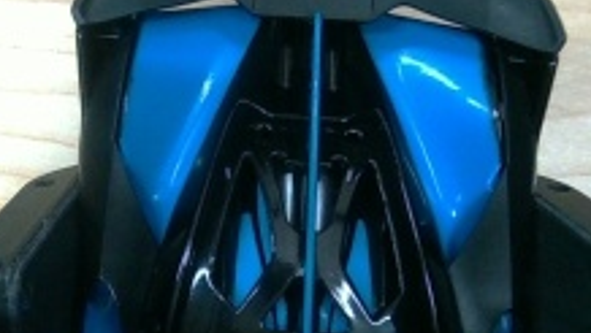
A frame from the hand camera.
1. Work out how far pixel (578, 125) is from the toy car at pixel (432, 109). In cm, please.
6 cm
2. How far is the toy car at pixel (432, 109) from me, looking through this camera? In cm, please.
8 cm
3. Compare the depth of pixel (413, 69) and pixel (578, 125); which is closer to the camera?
Pixel (413, 69)
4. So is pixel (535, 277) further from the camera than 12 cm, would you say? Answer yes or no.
No
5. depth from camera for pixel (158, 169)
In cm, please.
8 cm
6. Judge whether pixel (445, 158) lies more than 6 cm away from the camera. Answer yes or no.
Yes
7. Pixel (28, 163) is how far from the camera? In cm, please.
11 cm
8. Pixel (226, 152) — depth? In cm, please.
8 cm
